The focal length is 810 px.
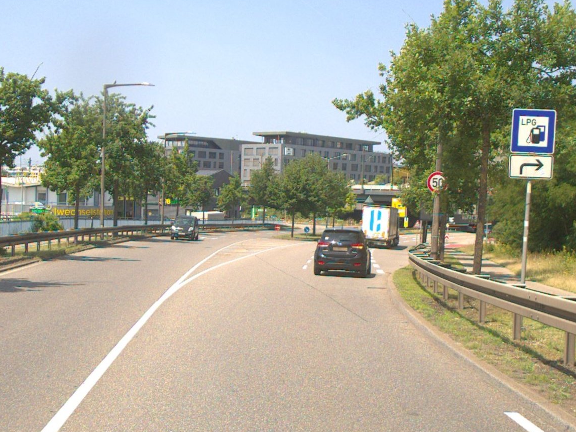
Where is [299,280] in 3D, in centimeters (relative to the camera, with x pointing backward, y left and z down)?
(-2372, -32, 179)

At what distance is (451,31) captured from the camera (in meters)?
15.9

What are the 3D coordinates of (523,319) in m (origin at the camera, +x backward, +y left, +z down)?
(-11.21, -3.18, 1.34)

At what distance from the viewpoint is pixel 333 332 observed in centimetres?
1217

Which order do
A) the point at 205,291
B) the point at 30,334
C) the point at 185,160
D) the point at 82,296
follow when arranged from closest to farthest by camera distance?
the point at 30,334 < the point at 82,296 < the point at 205,291 < the point at 185,160

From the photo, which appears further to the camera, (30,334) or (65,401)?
(30,334)

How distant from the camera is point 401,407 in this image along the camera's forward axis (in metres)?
7.04

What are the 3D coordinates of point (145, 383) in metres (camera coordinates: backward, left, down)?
(-7.77, 1.37, 1.54)

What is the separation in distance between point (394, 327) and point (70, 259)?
1805 cm

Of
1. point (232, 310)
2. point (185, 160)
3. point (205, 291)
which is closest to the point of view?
point (232, 310)

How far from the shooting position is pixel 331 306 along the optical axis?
52.3 feet

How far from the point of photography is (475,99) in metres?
15.2

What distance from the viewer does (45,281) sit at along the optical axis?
19295mm

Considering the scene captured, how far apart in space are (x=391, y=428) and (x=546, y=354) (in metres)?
3.95

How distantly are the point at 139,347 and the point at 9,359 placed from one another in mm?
1693

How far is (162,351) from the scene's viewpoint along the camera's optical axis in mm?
9651

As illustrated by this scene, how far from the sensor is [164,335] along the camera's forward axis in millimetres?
10942

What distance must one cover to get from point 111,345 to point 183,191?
223 ft

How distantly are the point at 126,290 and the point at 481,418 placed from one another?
12.0m

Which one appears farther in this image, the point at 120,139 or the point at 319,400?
the point at 120,139

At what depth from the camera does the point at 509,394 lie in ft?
25.8

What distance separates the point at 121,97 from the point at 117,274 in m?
32.9

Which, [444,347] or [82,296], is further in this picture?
[82,296]
